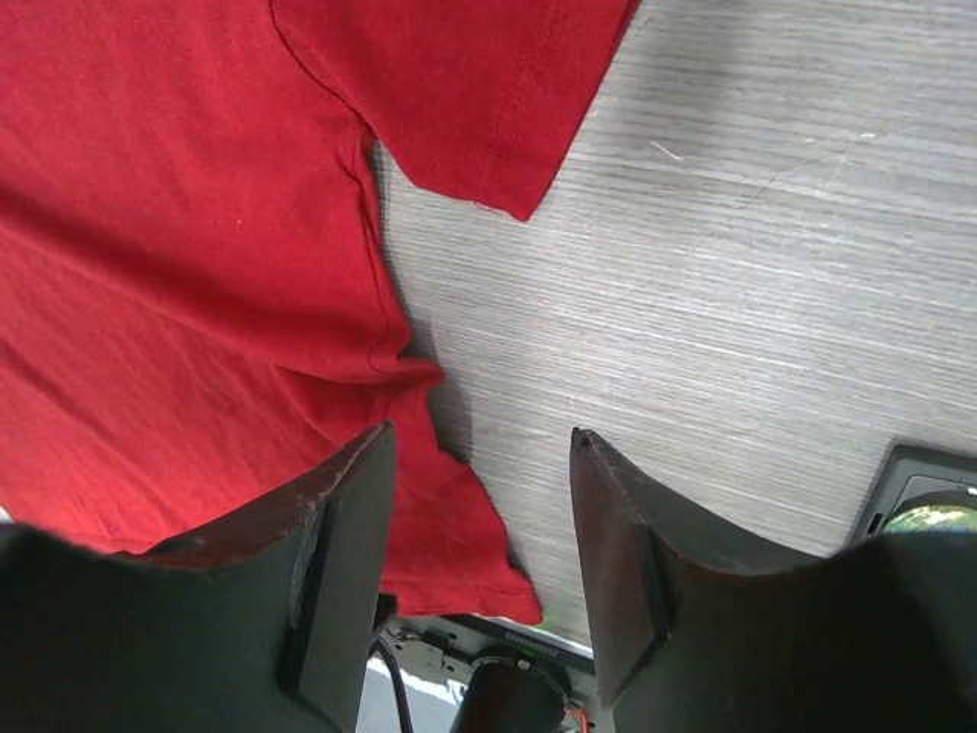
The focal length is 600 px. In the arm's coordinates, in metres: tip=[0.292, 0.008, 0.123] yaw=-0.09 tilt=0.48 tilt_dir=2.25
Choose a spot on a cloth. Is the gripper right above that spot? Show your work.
Cloth: pixel (205, 324)
Spot straight below the gripper: (577, 278)
Error right in the picture ≈ -0.190 m
Error up in the picture ≈ -0.049 m
Picture right, in the arm's axes = (cos(yaw), sin(yaw)) = (cos(-0.09), sin(-0.09)) = (0.996, -0.090)
Picture up, in the arm's axes = (-sin(yaw), cos(yaw)) = (0.090, 0.996)
Move = error right × picture right + error up × picture up = -0.190 × (0.996, -0.090) + (-0.049) × (0.090, 0.996) = (-0.194, -0.032) m
New position = tip + move = (0.292, 0.008) + (-0.194, -0.032) = (0.098, -0.024) m
Distance to move = √((-0.194)² + (-0.032)²) = 0.197 m
Lined up (within 0.02 m)? 0.197 ≥ 0.02, so no
